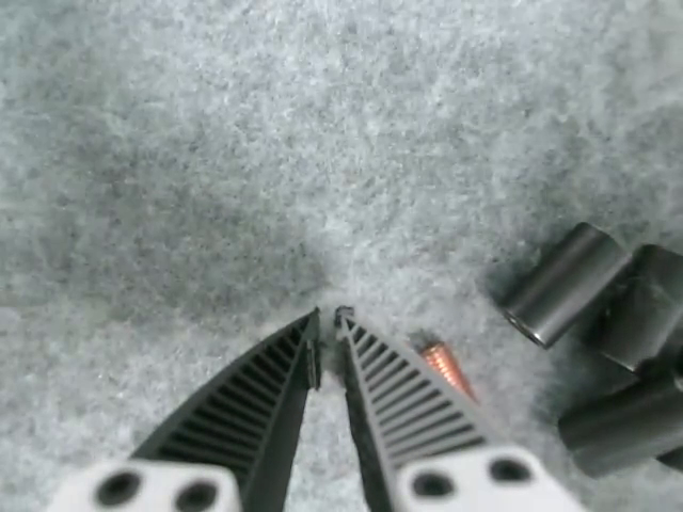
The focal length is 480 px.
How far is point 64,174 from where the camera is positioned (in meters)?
0.156

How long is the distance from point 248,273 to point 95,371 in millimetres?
58

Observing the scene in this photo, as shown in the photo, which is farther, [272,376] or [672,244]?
[672,244]

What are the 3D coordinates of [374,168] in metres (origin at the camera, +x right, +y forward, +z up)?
(0.010, 0.150, 0.028)

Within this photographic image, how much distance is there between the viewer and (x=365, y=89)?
5.94 inches

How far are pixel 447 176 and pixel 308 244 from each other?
0.048 meters

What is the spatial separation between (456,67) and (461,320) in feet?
0.257

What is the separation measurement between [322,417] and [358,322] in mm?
45

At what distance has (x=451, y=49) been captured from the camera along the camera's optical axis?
15.0 cm

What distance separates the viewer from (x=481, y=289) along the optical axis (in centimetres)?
14.8

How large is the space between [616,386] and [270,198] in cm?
12.0

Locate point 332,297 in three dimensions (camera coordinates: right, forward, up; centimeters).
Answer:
(-0.3, 15.1, -1.2)

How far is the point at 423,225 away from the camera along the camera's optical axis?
0.490 feet

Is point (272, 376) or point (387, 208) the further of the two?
point (387, 208)

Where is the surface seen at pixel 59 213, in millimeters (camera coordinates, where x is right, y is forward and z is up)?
(-91, 156, 14)

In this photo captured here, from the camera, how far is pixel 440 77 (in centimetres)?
15.0

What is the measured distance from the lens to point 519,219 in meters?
0.148

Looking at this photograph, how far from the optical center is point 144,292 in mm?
154

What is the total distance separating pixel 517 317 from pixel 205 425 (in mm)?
88

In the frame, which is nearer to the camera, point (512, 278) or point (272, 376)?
point (272, 376)

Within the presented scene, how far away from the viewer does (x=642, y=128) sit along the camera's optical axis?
0.146 metres
